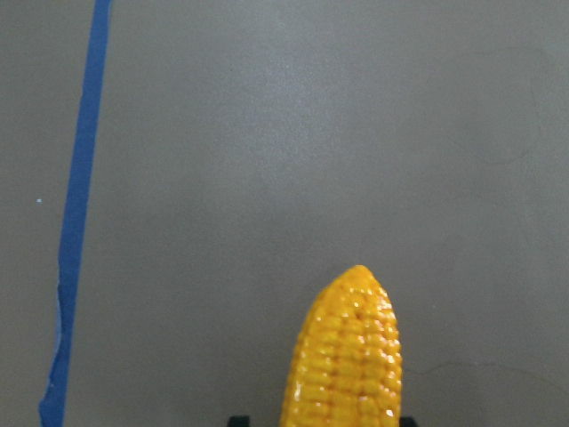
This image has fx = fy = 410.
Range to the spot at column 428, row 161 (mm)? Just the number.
207
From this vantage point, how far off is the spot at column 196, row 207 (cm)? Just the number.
19.2
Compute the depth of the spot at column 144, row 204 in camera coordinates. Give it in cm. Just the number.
19.1
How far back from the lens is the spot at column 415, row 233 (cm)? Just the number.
19.4
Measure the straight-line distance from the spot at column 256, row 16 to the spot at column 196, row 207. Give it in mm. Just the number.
120
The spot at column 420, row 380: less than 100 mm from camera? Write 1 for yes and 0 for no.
0
